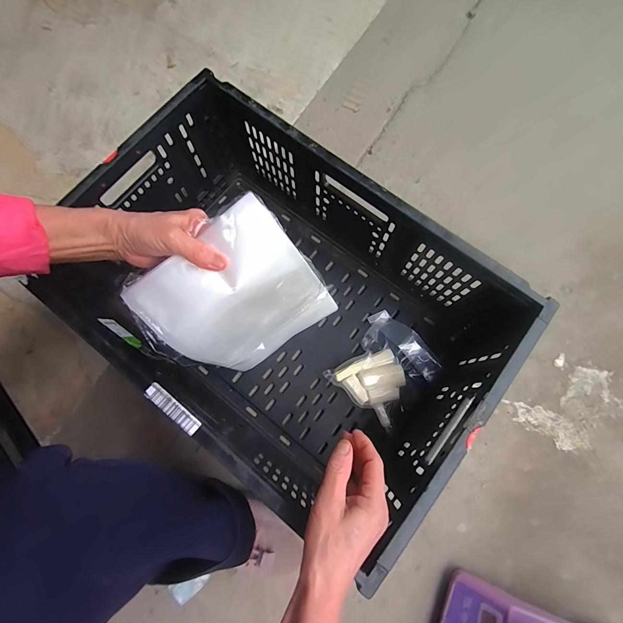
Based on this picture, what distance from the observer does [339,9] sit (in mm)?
816

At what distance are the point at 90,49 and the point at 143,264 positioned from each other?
0.832 metres

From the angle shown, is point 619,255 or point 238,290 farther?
point 619,255

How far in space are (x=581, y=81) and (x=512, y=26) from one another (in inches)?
8.49

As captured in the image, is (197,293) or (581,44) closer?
(197,293)

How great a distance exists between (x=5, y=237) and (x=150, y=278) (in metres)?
0.119

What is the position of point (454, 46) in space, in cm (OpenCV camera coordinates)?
(33.7, -62.4, 79.3)

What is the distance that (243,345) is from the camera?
17.08 inches

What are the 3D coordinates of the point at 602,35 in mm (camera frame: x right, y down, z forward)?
(675, -642, 782)

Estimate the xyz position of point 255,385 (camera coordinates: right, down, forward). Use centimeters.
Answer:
(-10.1, 13.3, 60.5)

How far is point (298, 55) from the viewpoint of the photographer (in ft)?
2.586

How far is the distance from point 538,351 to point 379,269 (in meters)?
0.337

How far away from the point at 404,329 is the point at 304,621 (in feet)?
1.403

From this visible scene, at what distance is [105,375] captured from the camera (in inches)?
23.65

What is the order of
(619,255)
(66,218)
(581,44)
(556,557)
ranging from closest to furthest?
(66,218)
(556,557)
(619,255)
(581,44)

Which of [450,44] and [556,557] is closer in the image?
[556,557]

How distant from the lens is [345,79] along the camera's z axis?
0.780m

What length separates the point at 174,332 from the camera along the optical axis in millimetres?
359

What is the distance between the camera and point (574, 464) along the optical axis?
59.6 centimetres

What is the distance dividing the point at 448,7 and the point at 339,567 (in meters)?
1.149

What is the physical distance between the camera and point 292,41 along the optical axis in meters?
0.797

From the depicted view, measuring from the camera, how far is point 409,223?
457mm

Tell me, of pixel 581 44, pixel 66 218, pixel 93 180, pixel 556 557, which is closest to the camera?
pixel 66 218
